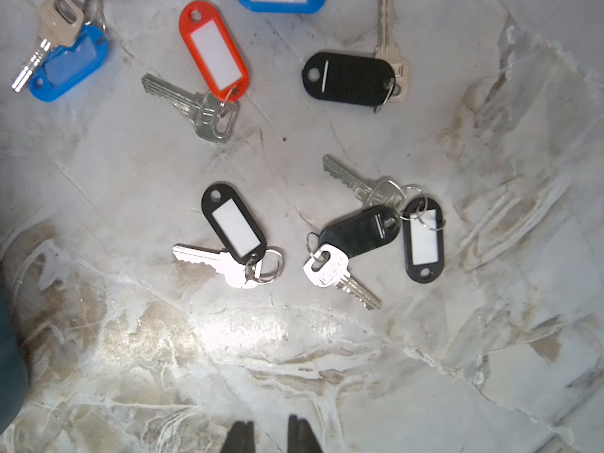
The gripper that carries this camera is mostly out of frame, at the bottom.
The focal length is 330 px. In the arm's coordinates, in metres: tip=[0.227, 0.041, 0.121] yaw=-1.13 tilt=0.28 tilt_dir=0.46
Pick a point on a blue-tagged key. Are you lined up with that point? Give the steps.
Blue-tagged key: at (69, 64)
Where the gripper would land: (276, 301)
Error right in the picture ≈ -0.107 m
Error up in the picture ≈ 0.122 m
Picture right, in the arm's axes = (cos(yaw), sin(yaw)) = (cos(-1.13), sin(-1.13)) = (0.427, -0.904)
Picture up, in the arm's axes = (-sin(yaw), cos(yaw)) = (0.904, 0.427)
Move = error right × picture right + error up × picture up = -0.107 × (0.427, -0.904) + 0.122 × (0.904, 0.427) = (0.065, 0.149) m
Target = tip + move = (0.227, 0.041) + (0.065, 0.149) = (0.292, 0.190) m
Length of the move = √(0.065² + 0.149²) = 0.163 m
Lined up (within 0.02 m)? 0.163 ≥ 0.02, so no
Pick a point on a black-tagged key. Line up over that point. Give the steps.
Black-tagged key: at (343, 79)
Where the gripper would land: (276, 301)
Error right in the picture ≈ 0.034 m
Error up in the picture ≈ 0.117 m
Picture right, in the arm's axes = (cos(yaw), sin(yaw)) = (cos(-1.13), sin(-1.13)) = (0.427, -0.904)
Picture up, in the arm's axes = (-sin(yaw), cos(yaw)) = (0.904, 0.427)
Move = error right × picture right + error up × picture up = 0.034 × (0.427, -0.904) + 0.117 × (0.904, 0.427) = (0.120, 0.019) m
Target = tip + move = (0.227, 0.041) + (0.120, 0.019) = (0.347, 0.060) m
Length of the move = √(0.120² + 0.019²) = 0.121 m
Lined up to begin with (within 0.02 m)? 0.121 ≥ 0.02, so no
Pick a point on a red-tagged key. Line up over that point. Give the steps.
Red-tagged key: at (204, 33)
Where the gripper would land: (276, 301)
Error right in the picture ≈ -0.037 m
Error up in the picture ≈ 0.137 m
Picture right, in the arm's axes = (cos(yaw), sin(yaw)) = (cos(-1.13), sin(-1.13)) = (0.427, -0.904)
Picture up, in the arm's axes = (-sin(yaw), cos(yaw)) = (0.904, 0.427)
Move = error right × picture right + error up × picture up = -0.037 × (0.427, -0.904) + 0.137 × (0.904, 0.427) = (0.108, 0.092) m
Target = tip + move = (0.227, 0.041) + (0.108, 0.092) = (0.335, 0.133) m
Length of the move = √(0.108² + 0.092²) = 0.142 m
Lined up to begin with (within 0.02 m)? 0.142 ≥ 0.02, so no
